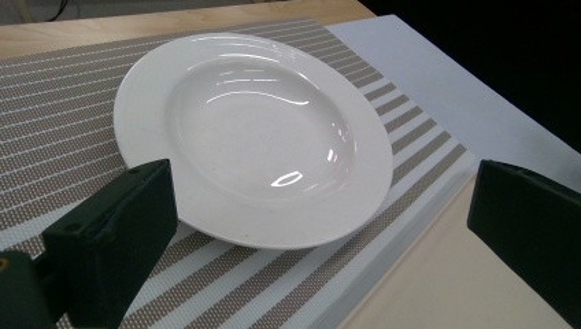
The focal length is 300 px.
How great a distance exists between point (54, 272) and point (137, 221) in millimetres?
17

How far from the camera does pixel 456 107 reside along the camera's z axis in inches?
16.06

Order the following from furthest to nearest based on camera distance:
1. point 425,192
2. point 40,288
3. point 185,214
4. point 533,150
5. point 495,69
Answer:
1. point 495,69
2. point 533,150
3. point 425,192
4. point 185,214
5. point 40,288

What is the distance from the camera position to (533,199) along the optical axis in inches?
2.88

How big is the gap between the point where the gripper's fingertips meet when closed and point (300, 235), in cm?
8.1

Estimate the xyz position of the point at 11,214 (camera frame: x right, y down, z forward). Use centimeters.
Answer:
(-16.1, 2.9, 17.0)

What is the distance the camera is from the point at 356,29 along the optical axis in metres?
0.460

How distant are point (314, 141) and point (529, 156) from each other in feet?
1.024

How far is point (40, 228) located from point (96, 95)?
0.115 metres

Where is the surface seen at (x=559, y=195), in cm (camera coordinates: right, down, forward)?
(6.2, 0.7, 6.8)

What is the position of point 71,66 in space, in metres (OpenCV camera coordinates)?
(-0.184, -0.083, 0.248)

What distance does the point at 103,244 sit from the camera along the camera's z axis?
2.26 inches

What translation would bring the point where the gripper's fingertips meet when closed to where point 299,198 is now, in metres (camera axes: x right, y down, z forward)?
(-0.003, 0.023, 0.112)

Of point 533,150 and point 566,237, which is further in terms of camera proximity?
point 533,150

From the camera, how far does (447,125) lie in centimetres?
37.3

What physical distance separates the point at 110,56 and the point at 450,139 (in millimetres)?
372

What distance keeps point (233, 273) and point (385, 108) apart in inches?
10.21

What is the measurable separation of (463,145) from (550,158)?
0.148 meters

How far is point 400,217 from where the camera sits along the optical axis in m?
0.259

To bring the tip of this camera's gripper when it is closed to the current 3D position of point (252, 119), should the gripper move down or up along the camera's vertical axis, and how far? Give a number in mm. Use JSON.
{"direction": "up", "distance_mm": 42}

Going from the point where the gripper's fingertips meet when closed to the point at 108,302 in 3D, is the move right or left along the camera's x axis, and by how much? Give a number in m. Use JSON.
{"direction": "left", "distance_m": 0.047}

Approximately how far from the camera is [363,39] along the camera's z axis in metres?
0.446

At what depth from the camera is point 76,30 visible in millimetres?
302

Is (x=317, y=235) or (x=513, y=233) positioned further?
(x=317, y=235)

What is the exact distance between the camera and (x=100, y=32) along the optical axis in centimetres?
31.2

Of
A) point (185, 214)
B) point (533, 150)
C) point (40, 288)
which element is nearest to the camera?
point (40, 288)
